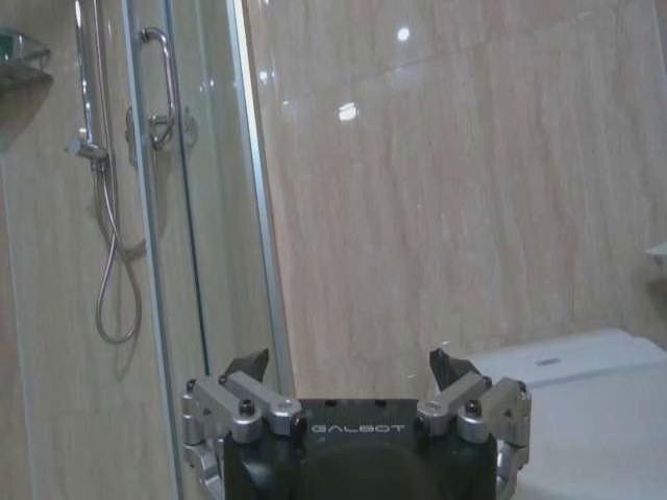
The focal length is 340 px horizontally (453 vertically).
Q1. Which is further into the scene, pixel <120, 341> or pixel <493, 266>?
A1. pixel <120, 341>

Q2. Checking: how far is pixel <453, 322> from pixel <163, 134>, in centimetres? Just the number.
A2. 73.5

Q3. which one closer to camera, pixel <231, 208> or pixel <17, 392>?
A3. pixel <231, 208>

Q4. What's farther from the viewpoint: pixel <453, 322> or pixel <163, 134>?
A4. pixel <453, 322>

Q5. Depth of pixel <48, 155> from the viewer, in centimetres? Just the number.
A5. 111.1

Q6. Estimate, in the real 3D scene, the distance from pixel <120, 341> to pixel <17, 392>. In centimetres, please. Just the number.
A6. 39.5

